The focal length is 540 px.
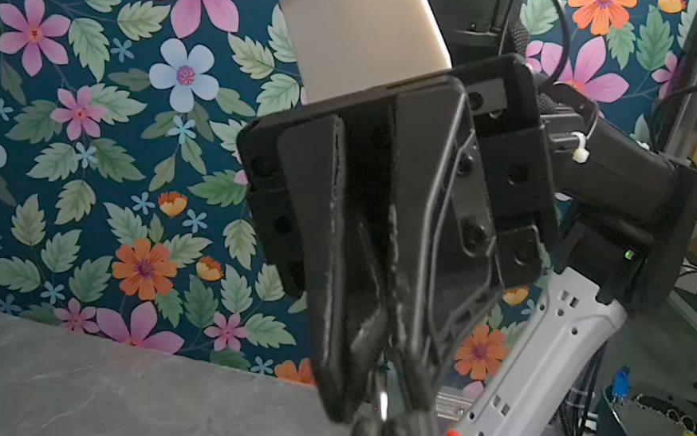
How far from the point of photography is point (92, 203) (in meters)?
0.768

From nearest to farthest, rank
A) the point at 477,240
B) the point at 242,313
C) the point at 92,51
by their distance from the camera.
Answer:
the point at 477,240, the point at 92,51, the point at 242,313

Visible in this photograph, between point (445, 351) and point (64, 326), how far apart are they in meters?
0.838

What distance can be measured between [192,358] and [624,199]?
26.12 inches

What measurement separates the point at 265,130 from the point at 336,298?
77mm

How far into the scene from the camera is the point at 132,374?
716mm

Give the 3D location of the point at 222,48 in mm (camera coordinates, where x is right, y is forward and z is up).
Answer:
(-161, 686, 207)

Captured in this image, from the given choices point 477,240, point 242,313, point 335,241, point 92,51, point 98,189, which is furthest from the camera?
point 242,313

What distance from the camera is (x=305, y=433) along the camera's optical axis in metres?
0.704

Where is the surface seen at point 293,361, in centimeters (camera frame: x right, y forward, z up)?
(-8.0, 84.7, -19.5)

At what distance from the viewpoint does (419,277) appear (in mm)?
113

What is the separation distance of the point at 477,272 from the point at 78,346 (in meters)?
0.704

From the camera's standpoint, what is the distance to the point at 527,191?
0.170 meters

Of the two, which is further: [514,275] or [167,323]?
[167,323]

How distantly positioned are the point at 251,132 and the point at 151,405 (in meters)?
0.590

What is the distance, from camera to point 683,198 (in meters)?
0.410

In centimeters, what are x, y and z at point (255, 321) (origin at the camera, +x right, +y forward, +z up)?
(-13.3, 82.7, -13.7)

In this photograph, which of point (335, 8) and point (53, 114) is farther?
point (53, 114)

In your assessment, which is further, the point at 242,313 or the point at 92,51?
the point at 242,313

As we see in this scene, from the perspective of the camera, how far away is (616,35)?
653 millimetres

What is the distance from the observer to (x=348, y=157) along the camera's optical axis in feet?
0.544

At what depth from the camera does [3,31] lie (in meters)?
0.690

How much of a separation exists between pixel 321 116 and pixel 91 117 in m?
0.656
